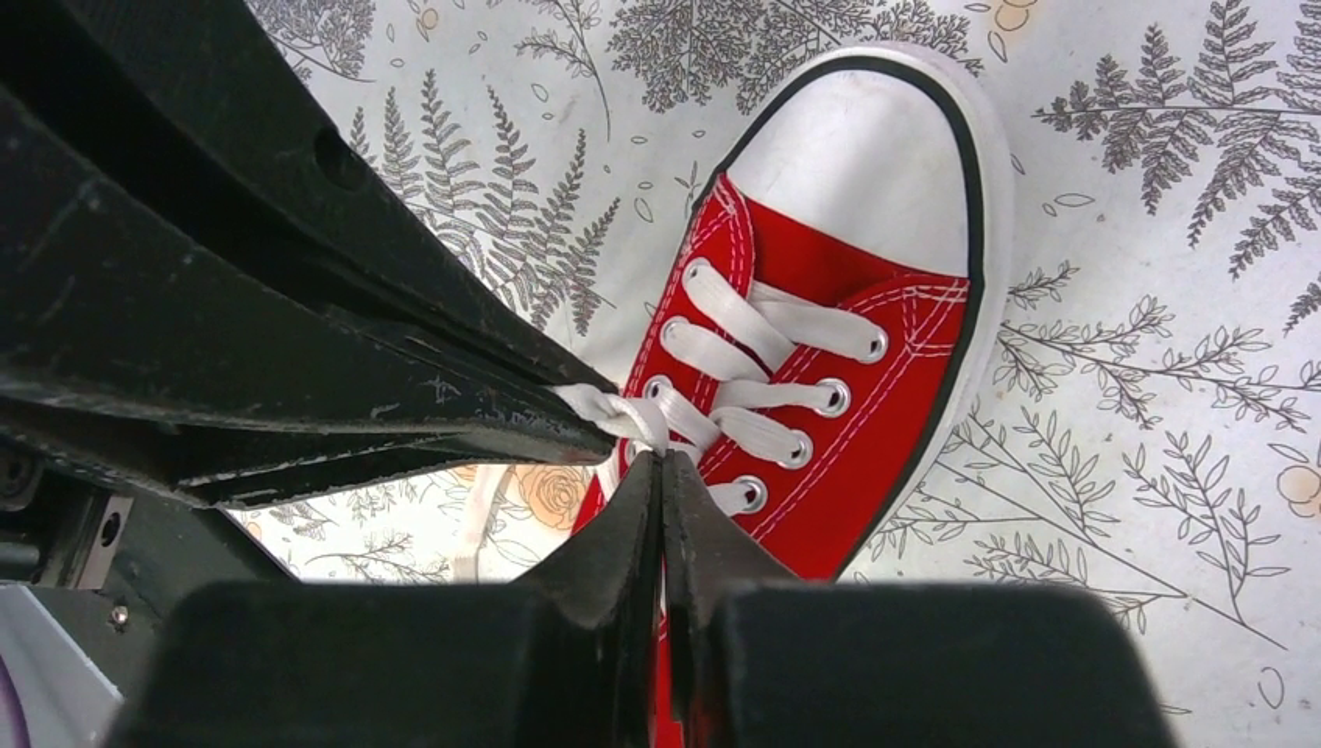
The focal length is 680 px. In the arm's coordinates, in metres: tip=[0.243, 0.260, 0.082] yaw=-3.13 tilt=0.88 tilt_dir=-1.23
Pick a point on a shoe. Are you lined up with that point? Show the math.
Shoe: at (818, 343)
Where the gripper would land if lowered vertically: (753, 424)
Offset right in the picture ≈ 0.029 m
Offset up in the picture ≈ 0.027 m
Picture right, in the arm's axes = (cos(yaw), sin(yaw)) = (cos(-3.13), sin(-3.13)) = (-1.000, -0.012)
Picture up, in the arm's axes = (-sin(yaw), cos(yaw)) = (0.012, -1.000)
Move = offset right × picture right + offset up × picture up = 0.029 × (-1.000, -0.012) + 0.027 × (0.012, -1.000) = (-0.029, -0.027) m
Target = tip + move = (0.243, 0.260) + (-0.029, -0.027) = (0.214, 0.233) m
Distance to move = √((-0.029)² + (-0.027)²) = 0.040 m
Lined up (within 0.02 m)? 0.040 ≥ 0.02, so no
